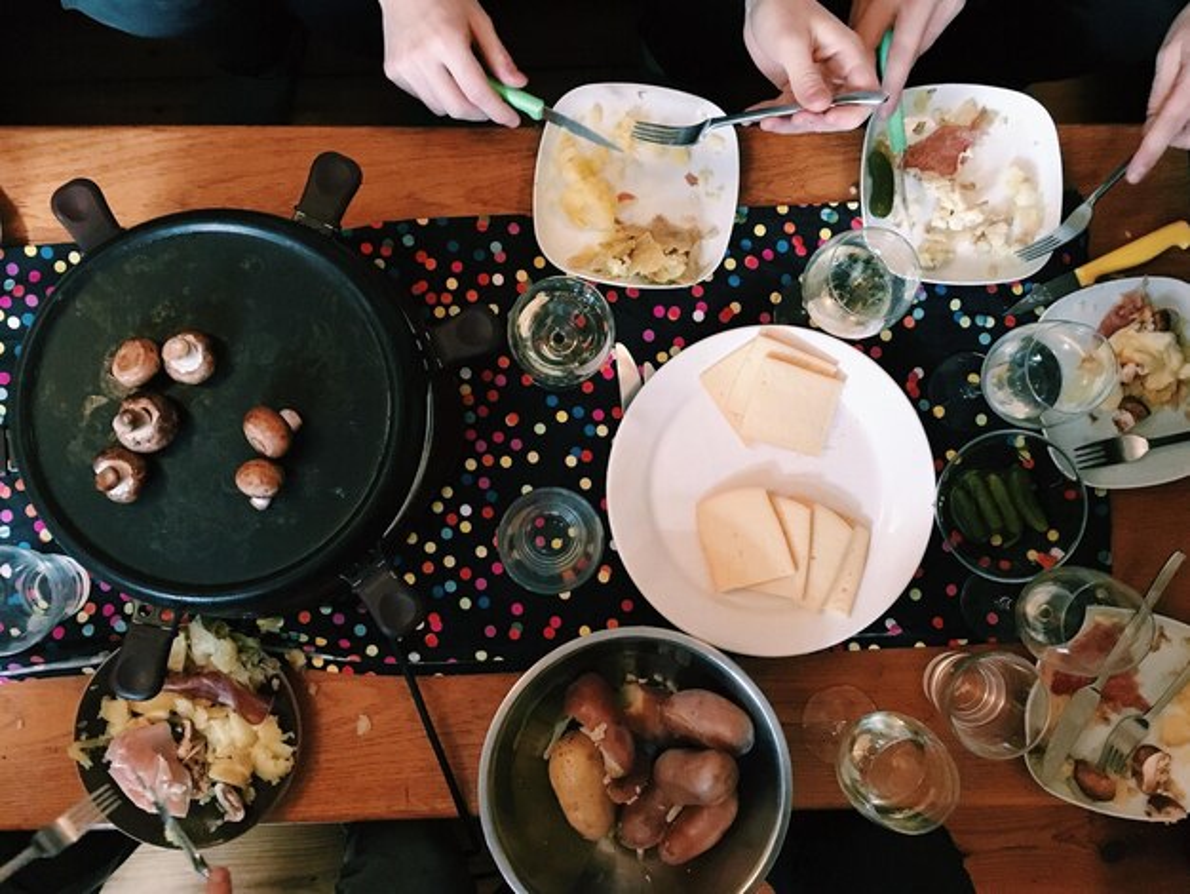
Does the white square plate seen at (x=981, y=170) stretch wider than 10 cm?
A) Yes
B) No
=> A)
will need to grip the white bowl with food seen at (x=635, y=191), how wide is it
A) 30.4 cm
B) 17.8 cm
=> B)
The white round plate seen at (x=715, y=461): how wide?
A) 57.9 cm
B) 123.3 cm
C) 27.2 cm
D) 12.8 cm
=> C)
Width of the small glass bowl seen at (x=1010, y=505) please.
A) 8.3 cm
B) 3.6 cm
C) 5.5 cm
D) 12.6 cm
=> D)
What would a ruler say the knife seen at (x=1095, y=689) is, lengthwise?
A) 21.8 cm
B) 34.2 cm
=> A)
How long is the fork seen at (x=738, y=118) in actual size?
A) 21.2 cm
B) 35.3 cm
=> A)
